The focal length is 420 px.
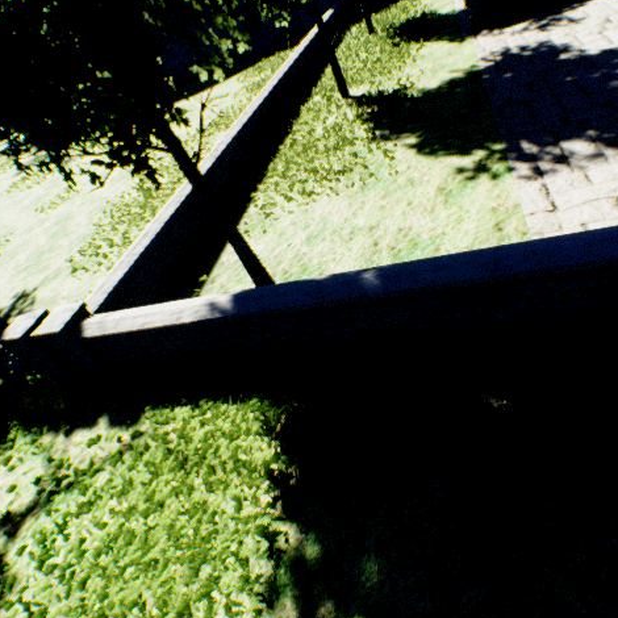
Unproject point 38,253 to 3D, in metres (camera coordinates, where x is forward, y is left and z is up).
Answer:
(10.40, 6.30, 1.40)

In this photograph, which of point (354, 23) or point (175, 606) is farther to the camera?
point (354, 23)

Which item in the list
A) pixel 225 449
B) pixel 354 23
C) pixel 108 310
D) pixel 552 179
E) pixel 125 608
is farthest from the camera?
pixel 354 23

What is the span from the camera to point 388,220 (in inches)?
222

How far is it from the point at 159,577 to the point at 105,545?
30.4 inches

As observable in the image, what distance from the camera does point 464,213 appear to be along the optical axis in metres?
5.07

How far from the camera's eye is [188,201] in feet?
23.5

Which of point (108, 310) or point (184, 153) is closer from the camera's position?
point (184, 153)

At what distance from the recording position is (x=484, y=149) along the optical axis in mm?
5927

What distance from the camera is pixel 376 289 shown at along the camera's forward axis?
357 centimetres

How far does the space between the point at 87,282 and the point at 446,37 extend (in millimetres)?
10833

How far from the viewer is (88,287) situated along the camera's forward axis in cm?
790

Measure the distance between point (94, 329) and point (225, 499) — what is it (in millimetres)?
2534

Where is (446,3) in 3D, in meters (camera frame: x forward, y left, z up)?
(13.60, -4.91, 10.96)

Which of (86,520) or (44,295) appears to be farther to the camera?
(44,295)

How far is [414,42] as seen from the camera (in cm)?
1124

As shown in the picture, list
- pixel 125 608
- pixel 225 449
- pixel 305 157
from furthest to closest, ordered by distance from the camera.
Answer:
1. pixel 305 157
2. pixel 225 449
3. pixel 125 608

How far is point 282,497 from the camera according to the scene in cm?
354

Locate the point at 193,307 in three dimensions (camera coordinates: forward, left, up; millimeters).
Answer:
(4435, 1155, 51)

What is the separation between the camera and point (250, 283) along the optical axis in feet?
19.4

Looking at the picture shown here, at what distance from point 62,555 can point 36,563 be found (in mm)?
194

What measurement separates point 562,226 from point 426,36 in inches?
405

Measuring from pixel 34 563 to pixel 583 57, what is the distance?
10258mm
